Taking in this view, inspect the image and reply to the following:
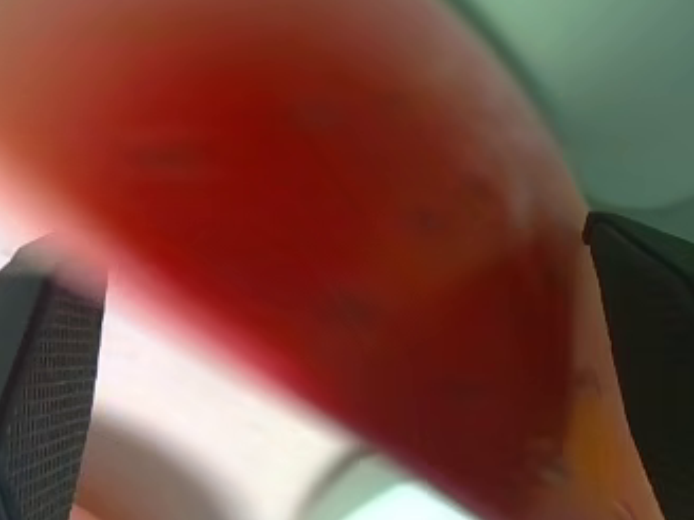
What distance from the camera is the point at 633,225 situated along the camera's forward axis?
123mm

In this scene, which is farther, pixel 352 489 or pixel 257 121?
pixel 352 489

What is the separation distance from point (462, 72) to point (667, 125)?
51mm

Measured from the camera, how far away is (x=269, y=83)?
0.10m

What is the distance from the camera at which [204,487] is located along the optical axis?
0.20 m

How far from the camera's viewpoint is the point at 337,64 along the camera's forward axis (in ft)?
0.35

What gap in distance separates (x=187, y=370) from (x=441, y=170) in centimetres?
8.2

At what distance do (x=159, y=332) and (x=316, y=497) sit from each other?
68mm

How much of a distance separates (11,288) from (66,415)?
1.8 cm

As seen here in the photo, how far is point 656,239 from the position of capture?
4.54 inches

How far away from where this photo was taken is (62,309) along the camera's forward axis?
0.10 m

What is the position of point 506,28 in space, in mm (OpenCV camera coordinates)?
(26, -38, 135)

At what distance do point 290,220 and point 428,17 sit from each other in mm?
39

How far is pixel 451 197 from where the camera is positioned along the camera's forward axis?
11.4 centimetres

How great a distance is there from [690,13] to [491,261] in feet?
0.20

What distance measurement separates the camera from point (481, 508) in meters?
0.11

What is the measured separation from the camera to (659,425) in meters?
0.11

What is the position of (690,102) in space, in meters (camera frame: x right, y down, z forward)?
(0.061, -0.028, 0.150)

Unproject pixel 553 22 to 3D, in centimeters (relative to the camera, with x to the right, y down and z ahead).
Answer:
(3.3, -3.9, 13.6)
